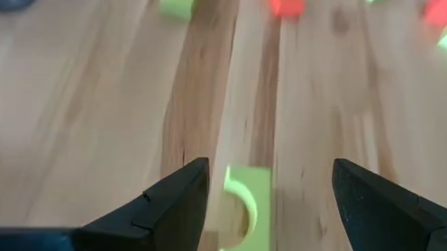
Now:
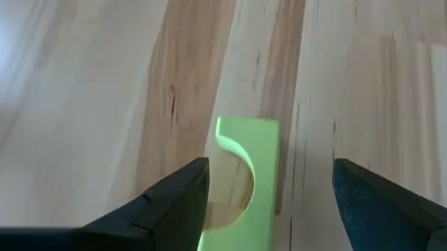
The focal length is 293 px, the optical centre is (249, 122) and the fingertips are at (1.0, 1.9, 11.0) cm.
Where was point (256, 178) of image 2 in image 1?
[257, 211]
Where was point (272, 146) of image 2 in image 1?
[266, 187]
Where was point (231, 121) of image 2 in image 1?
[236, 169]
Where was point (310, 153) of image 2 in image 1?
[287, 194]
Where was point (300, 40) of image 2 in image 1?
[275, 109]
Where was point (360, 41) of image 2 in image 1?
[316, 111]
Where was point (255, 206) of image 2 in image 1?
[258, 230]
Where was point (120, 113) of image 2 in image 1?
[140, 162]
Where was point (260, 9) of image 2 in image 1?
[246, 85]
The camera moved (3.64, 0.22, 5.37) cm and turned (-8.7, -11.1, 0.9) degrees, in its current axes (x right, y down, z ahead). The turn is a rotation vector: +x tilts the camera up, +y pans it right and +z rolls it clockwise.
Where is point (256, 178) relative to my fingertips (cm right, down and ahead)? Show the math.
In image 1: (257, 211)
Lens distortion: small
With the camera's turn undone = (257, 211) rotated by (8.7, 11.1, -0.9) degrees = (315, 165)
Disparity in x = 315 - 256 = 59 px
Pixels from centre = 315 - 249 = 66 px
Depth = (focal length · move right - pixels from centre · move ahead) / disparity = (293 · 3.64 - 66 · 5.37) / 59 = (1066.52 - 354.42) / 59 = 712.1 / 59 = 12.1 cm
Right of the camera = (x - centre x) · depth / focal length = (256 - 249) · 12.1 / 293 = 0.3 cm
Down from the camera = (y - centre y) · depth / focal length = (178 - 122) · 12.1 / 293 = 2.3 cm
From the fingertips = (right, down, depth) - fingertips = (0.3, 2.3, 12.1) - (1.0, 1.9, 11.0) = (-0.7, 0.4, 1.1) cm
Is that point where the fingertips would close? maybe
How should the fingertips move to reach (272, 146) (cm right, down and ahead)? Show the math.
In image 1: (266, 187)
Lens distortion: small
With the camera's turn undone = (266, 187) rotated by (8.7, 11.1, -0.9) degrees = (324, 142)
Disparity in x = 324 - 272 = 52 px
Pixels from centre = 324 - 249 = 75 px
Depth = (focal length · move right - pixels from centre · move ahead) / disparity = (293 · 3.64 - 75 · 5.37) / 52 = (1066.52 - 402.75) / 52 = 663.77 / 52 = 12.8 cm
Right of the camera = (x - centre x) · depth / focal length = (272 - 249) · 12.8 / 293 = 1.0 cm
Down from the camera = (y - centre y) · depth / focal length = (146 - 122) · 12.8 / 293 = 1.0 cm
From the fingertips = (right, down, depth) - fingertips = (1.0, 1.0, 12.8) - (1.0, 1.9, 11.0) = (0.0, -0.9, 1.8) cm
Is that point where the fingertips would close? no
